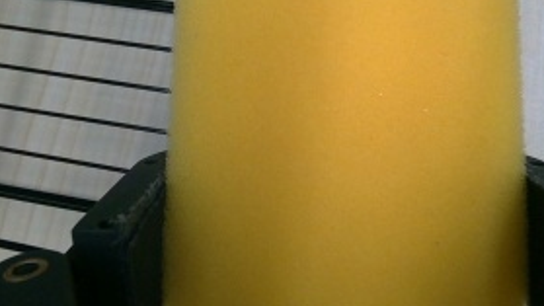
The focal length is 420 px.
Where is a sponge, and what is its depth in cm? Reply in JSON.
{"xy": [344, 217], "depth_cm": 7.0}
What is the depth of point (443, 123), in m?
0.072
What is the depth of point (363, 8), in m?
0.070
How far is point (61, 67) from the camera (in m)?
0.216
